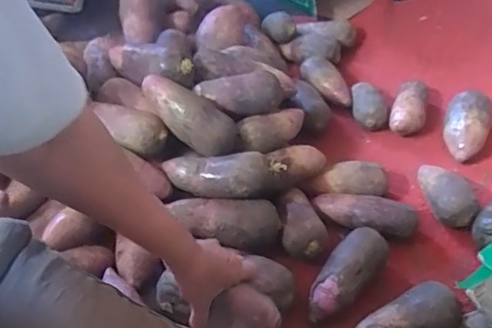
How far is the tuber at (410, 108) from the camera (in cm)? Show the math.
Endpoints: (413, 80), (404, 136)
Physical size ≈ 11.5 cm
Apparent size = √((413 − 404)² + (136 − 80)²) = 57 px
Focal length ≈ 530 px
Depth = focal length × physical size / apparent size = 530 × 11.5 / 57 = 106.9 cm
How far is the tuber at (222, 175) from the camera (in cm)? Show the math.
Endpoints: (164, 172), (269, 168)
Physical size ≈ 16.3 cm
Apparent size = √((269 − 164)² + (172 − 168)²) = 105 px
Depth = focal length × physical size / apparent size = 530 × 16.3 / 105 = 82.3 cm
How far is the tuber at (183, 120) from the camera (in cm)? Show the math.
Endpoints: (143, 80), (233, 151)
Physical size ≈ 17.9 cm
Apparent size = √((233 − 143)² + (151 − 80)²) = 115 px
Depth = focal length × physical size / apparent size = 530 × 17.9 / 115 = 82.5 cm
